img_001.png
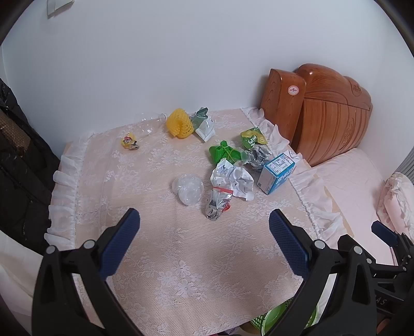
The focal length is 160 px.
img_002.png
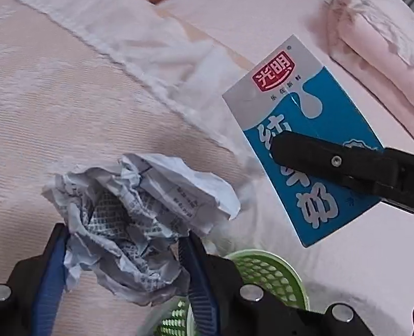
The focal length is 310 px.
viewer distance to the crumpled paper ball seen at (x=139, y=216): 11 cm
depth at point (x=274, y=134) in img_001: 47 cm
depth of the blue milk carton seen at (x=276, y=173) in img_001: 30 cm
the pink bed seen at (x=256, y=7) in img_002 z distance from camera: 110 cm
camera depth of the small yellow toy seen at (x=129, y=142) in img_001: 39 cm
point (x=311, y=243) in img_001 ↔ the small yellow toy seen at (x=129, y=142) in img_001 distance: 43 cm
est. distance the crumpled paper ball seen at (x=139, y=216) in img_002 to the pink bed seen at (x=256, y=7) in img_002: 119 cm
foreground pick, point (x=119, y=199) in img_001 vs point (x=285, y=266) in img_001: point (x=285, y=266) in img_001
